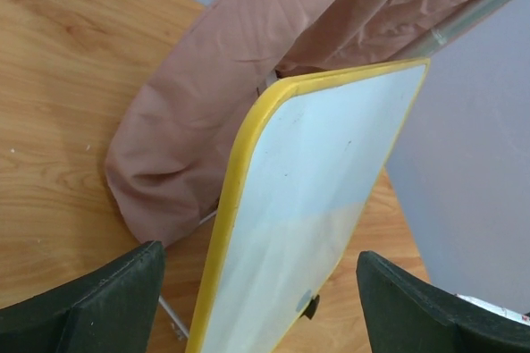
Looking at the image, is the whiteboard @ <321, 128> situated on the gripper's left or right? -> Right
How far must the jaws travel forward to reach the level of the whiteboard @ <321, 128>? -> About 6.4 cm
